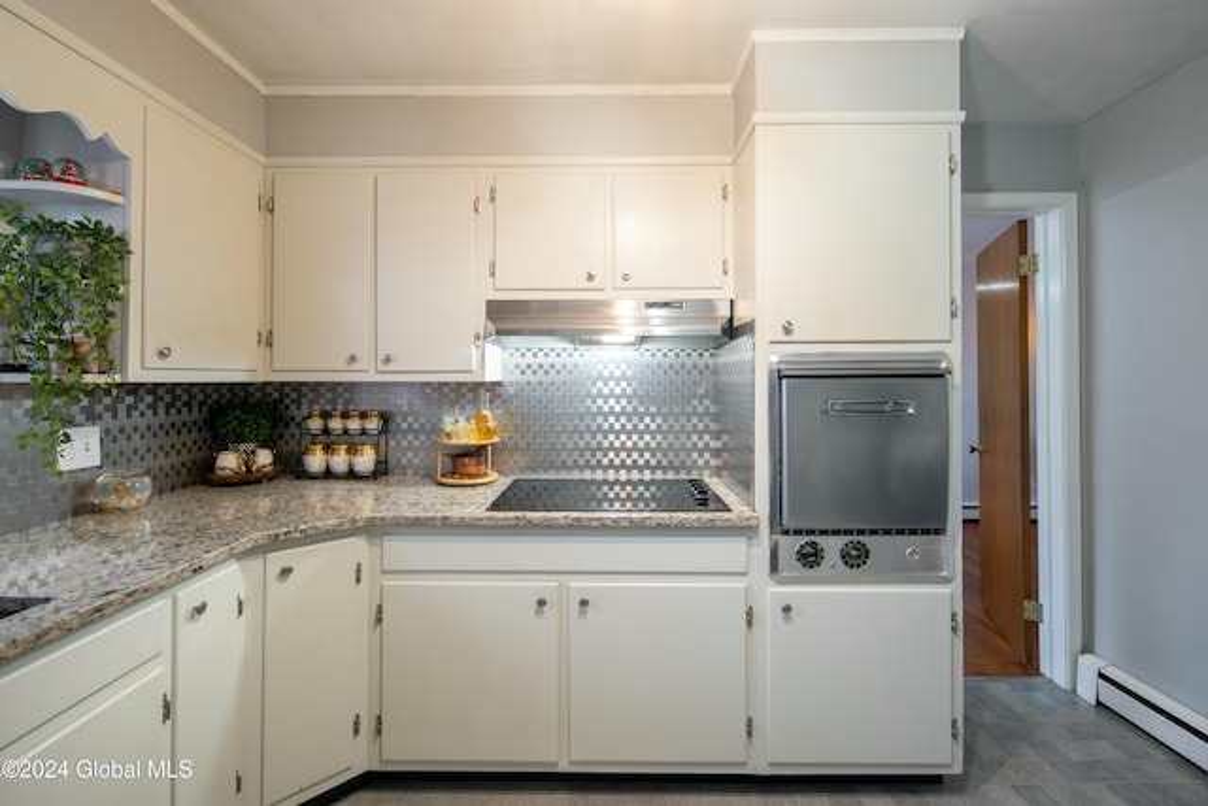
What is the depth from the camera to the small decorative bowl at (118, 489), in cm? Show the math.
Opposite edges: (91, 492), (153, 489)
Physical size across the line of sight ≈ 19.1 cm
Size in the image = √((153 - 91)² + (492 - 489)²) = 62 px
Focal length ≈ 560 px
Depth = focal length · physical size / size in the image = 560 · 19.1 / 62 = 172.5 cm
